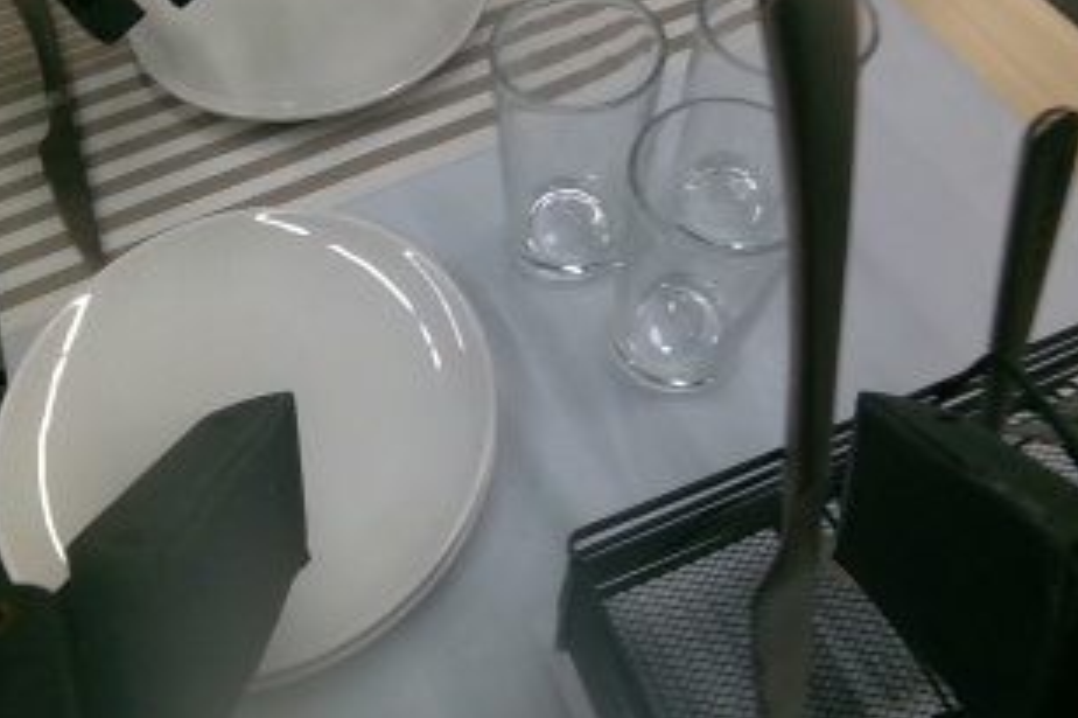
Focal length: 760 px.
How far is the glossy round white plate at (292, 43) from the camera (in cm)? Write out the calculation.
True size ≈ 17.6 cm
Edges: (134, 45), (456, 45)
Size in pixels = 456 − 134 = 322 px
Distance from the camera = focal length × true size / size in pixels = 760 × 17.6 / 322 = 41.5 cm
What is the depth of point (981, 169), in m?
0.371
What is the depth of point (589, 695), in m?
0.268
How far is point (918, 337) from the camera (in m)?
0.332
